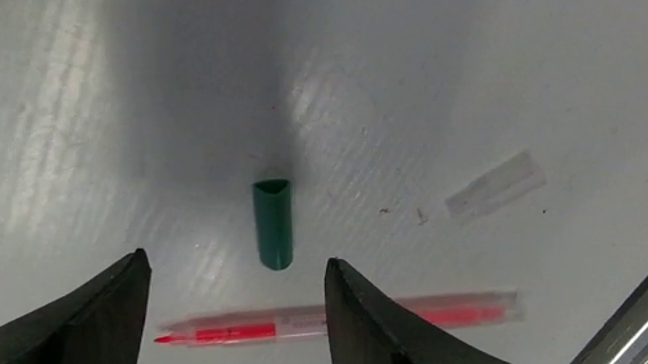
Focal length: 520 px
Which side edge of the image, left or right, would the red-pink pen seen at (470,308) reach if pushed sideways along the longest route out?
left
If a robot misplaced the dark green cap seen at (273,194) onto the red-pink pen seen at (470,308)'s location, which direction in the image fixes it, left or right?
left
